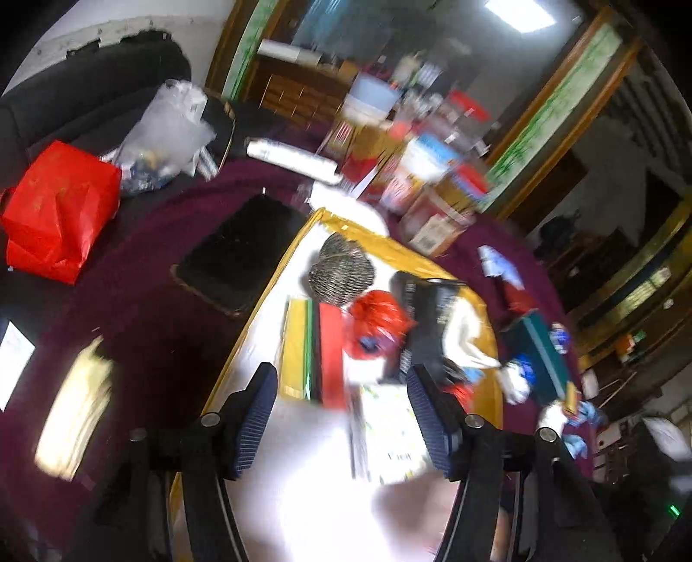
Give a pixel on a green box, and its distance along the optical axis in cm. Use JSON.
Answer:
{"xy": [540, 354], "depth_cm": 30.2}

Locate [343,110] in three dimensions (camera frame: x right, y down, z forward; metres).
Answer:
(0.003, -0.277, 0.320)

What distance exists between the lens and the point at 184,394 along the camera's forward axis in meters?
0.144

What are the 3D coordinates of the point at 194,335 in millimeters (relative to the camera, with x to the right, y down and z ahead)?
(-106, 27, 169)

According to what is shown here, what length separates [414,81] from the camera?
3.035 feet

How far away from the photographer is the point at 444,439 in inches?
2.74

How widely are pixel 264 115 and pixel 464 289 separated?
1.192m

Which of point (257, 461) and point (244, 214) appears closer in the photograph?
point (257, 461)

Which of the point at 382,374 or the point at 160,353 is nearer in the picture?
the point at 160,353

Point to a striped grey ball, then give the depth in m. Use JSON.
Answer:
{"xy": [341, 270], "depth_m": 0.214}

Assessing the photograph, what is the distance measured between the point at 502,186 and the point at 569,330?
96.2cm

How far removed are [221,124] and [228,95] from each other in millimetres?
598

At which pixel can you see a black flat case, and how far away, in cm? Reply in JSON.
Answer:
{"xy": [238, 250], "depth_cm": 22.2}

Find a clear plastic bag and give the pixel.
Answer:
[164,129]

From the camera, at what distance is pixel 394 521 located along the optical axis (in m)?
0.145

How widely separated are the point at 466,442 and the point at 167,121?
85.5 centimetres

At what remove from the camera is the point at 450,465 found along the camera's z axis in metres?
0.063

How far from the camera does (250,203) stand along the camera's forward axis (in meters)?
0.263

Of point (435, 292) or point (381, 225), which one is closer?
point (435, 292)

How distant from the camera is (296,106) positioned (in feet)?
3.275

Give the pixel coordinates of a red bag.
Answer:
(56, 207)

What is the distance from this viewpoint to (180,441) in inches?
2.50
